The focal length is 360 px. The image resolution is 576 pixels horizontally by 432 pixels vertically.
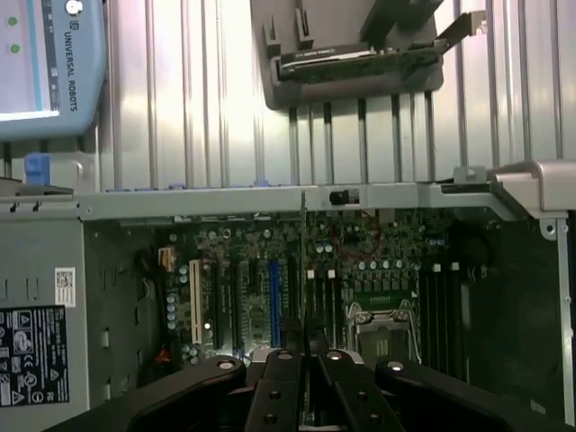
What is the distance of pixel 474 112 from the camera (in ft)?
1.382

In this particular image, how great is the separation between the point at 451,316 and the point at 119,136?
1.388ft

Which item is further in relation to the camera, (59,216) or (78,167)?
(78,167)

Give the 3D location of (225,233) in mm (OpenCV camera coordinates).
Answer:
(-67, 14, 383)

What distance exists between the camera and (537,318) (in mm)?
274

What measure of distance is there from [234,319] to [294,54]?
0.890 feet

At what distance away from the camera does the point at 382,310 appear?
0.388m

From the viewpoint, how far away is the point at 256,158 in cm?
40.5

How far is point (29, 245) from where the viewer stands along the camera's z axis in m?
0.230

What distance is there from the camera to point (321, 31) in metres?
0.396

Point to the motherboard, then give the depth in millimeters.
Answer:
(270, 287), 381 millimeters

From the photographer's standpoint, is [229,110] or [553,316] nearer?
[553,316]

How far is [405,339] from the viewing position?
39.0 centimetres

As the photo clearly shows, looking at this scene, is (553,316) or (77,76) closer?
(553,316)

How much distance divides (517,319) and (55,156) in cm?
49.0

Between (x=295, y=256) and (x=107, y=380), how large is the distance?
0.207 metres

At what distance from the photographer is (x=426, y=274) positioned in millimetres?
393

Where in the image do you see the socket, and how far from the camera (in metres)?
(382, 324), 0.385 metres

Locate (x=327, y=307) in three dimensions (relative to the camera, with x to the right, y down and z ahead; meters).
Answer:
(0.044, 0.095, 0.388)
